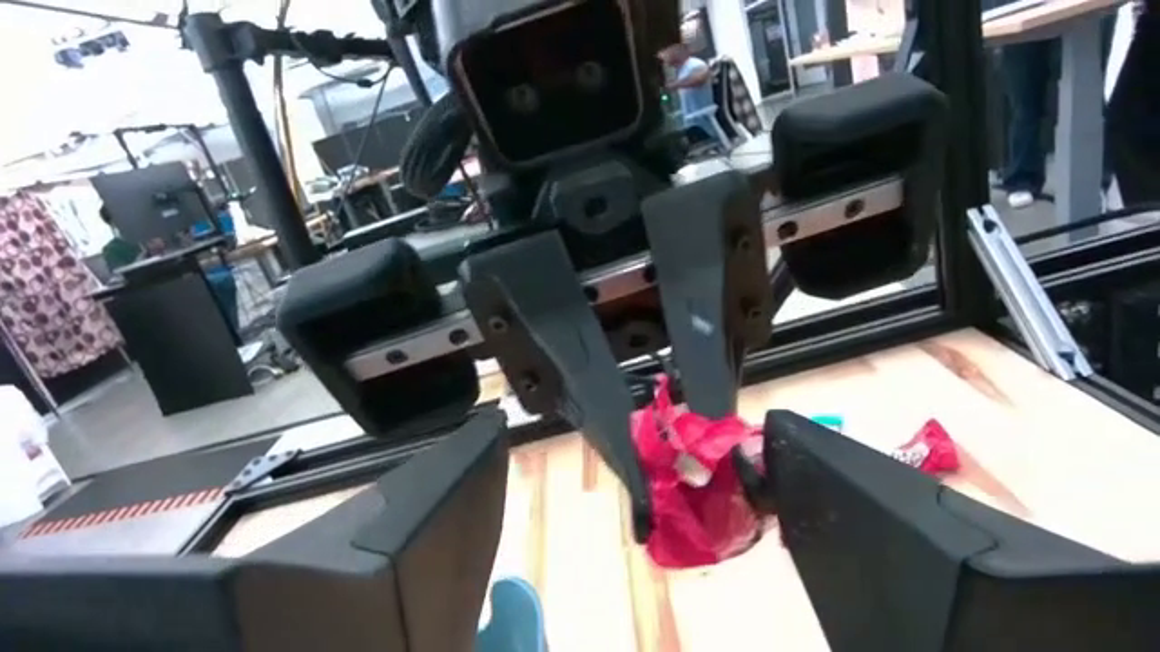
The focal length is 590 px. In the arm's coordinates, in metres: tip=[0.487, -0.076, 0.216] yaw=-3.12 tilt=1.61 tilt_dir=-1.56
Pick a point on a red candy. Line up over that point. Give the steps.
Red candy: at (698, 489)
Where the gripper would land: (645, 457)
Gap right in the image ≈ 0.008 m
Gap up in the image ≈ -0.005 m
Image right, in the arm's axes = (cos(yaw), sin(yaw)) = (cos(-3.12), sin(-3.12)) = (-1.000, -0.022)
Image up, in the arm's axes = (-sin(yaw), cos(yaw)) = (0.022, -1.000)
Move = gap right × image right + gap up × image up = 0.008 × (-1.000, -0.022) + (-0.005) × (0.022, -1.000) = (-0.008, 0.005) m
Target = tip + move = (0.487, -0.076) + (-0.008, 0.005) = (0.479, -0.071) m
Distance to move = √((-0.008)² + 0.005²) = 0.009 m
Lined up before the move (within 0.02 m)? 0.009 < 0.02, so yes
